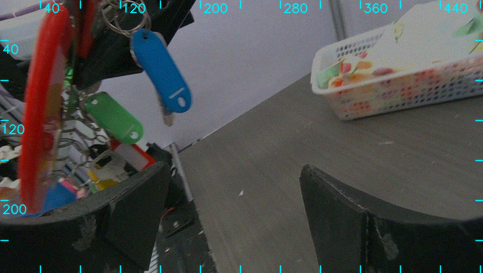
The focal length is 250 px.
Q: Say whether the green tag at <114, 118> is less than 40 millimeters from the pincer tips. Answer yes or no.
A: No.
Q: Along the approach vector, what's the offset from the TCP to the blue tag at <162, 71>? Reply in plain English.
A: Close to 21 millimeters.
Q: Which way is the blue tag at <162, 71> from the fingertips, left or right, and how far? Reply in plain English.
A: About 34 millimeters left, I think.
